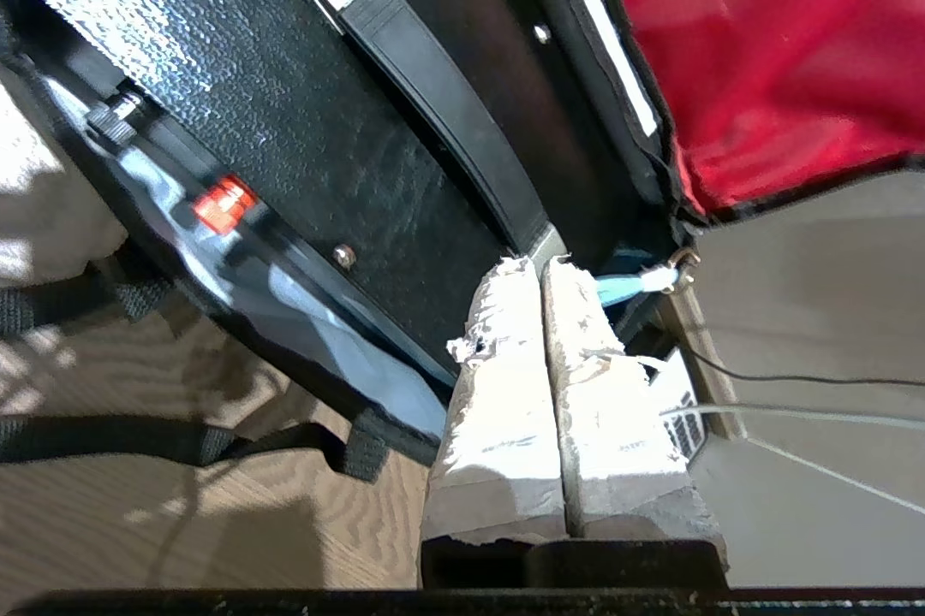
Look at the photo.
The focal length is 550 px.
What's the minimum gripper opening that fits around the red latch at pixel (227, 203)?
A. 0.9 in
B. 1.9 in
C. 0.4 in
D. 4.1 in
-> A
